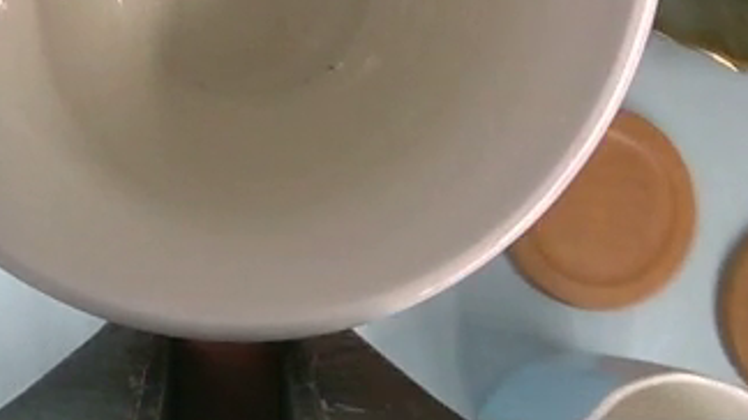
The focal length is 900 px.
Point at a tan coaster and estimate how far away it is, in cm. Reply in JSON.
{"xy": [603, 250], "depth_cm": 39.5}
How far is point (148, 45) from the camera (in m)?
0.133
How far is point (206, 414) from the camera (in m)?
0.111
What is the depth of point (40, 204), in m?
0.099
